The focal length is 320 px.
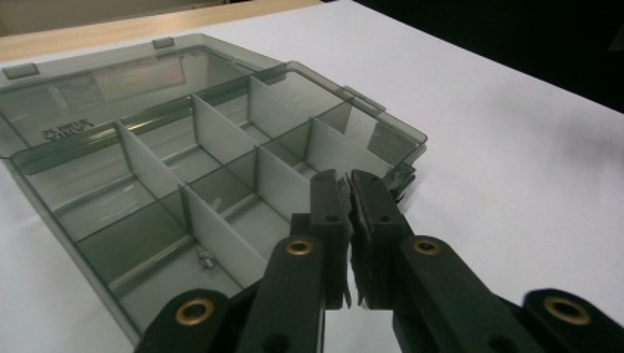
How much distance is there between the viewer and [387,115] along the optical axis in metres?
0.233

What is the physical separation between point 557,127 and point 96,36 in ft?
1.741

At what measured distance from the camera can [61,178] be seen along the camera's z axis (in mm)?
178

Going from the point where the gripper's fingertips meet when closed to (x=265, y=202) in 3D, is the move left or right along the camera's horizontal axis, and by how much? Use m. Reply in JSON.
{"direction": "left", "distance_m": 0.039}

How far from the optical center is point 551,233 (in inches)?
9.25

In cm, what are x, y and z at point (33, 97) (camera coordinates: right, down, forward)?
(-20.7, -5.9, 23.5)

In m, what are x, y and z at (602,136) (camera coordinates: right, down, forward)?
(0.331, -0.047, 0.362)

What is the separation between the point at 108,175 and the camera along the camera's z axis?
191 millimetres

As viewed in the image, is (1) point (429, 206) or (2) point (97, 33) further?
(2) point (97, 33)

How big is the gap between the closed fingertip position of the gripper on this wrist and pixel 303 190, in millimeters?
60

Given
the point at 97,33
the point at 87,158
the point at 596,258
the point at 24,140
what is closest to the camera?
the point at 87,158

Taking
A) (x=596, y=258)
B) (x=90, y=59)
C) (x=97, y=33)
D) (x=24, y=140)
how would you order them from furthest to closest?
(x=97, y=33) → (x=90, y=59) → (x=596, y=258) → (x=24, y=140)

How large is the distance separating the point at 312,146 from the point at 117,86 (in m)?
0.175

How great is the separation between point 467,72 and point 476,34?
376 mm

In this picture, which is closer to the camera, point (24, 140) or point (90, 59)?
point (24, 140)

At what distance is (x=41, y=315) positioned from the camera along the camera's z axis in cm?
14.0

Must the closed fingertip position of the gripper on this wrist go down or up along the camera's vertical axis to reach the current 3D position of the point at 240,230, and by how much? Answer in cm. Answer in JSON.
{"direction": "down", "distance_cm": 2.4}

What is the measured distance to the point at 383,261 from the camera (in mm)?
75

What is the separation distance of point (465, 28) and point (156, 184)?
77.3 centimetres

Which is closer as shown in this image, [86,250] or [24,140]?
[86,250]

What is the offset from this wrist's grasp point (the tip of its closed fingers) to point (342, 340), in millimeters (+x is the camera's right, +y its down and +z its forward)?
(5, 72, 41)

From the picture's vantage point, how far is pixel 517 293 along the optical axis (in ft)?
0.629

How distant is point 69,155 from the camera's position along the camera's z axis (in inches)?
6.43

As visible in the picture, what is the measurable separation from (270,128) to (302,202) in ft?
0.295

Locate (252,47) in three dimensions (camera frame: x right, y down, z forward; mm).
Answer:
(-68, -146, 360)

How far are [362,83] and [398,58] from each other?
0.102 meters

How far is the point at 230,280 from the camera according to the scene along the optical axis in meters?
0.164
